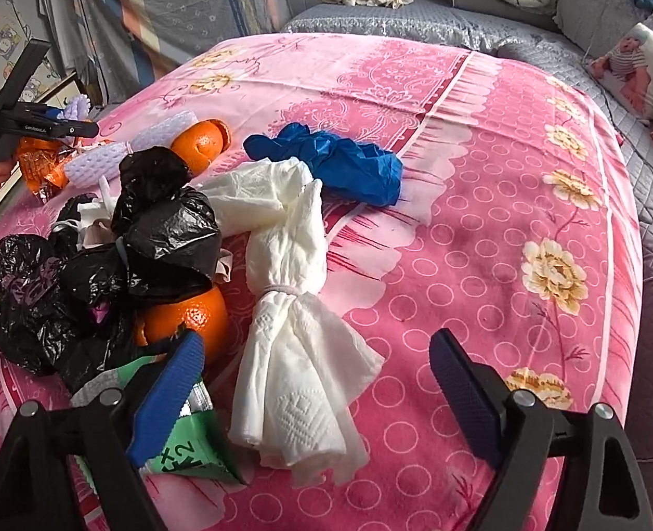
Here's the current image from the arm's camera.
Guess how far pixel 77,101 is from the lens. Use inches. ~10.1 in.
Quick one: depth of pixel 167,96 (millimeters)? ~387 mm.
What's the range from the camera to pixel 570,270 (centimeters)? ~15.2 cm.
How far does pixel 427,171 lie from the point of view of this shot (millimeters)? ~220 mm.
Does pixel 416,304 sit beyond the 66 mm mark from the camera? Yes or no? Yes.
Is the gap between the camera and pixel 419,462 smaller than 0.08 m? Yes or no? No.
